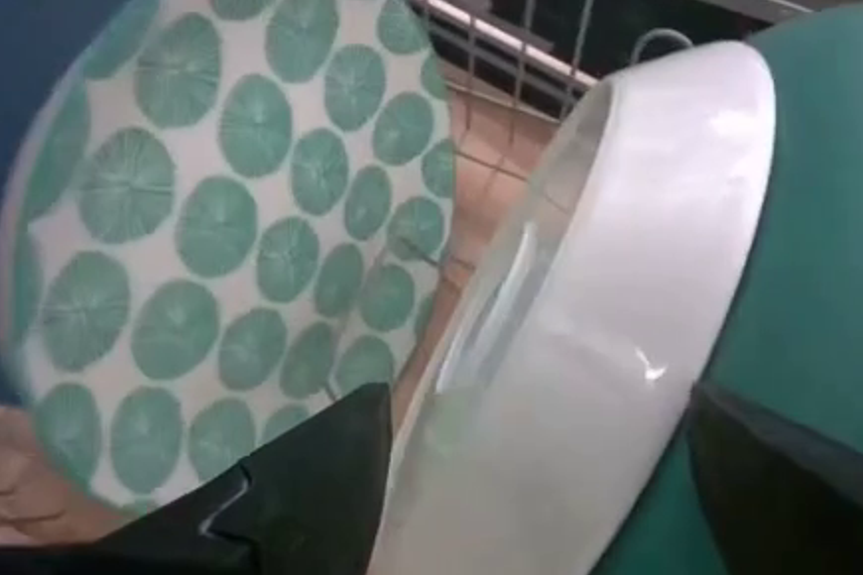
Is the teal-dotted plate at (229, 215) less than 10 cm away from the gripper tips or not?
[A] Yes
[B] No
B
